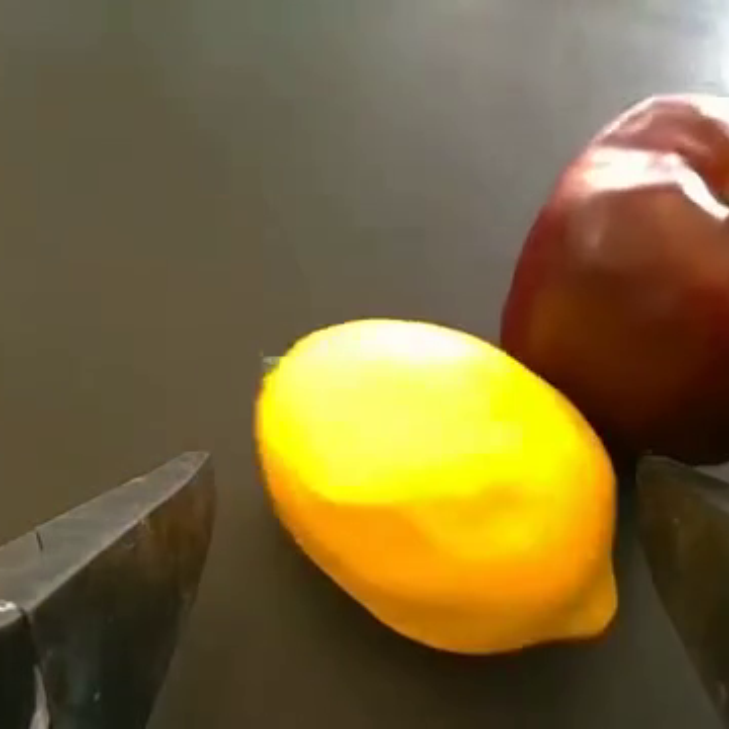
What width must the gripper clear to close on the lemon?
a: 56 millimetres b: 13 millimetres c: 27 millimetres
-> a
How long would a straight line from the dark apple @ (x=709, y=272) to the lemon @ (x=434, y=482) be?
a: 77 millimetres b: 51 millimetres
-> b
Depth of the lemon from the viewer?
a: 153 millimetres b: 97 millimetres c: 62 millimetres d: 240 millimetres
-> b
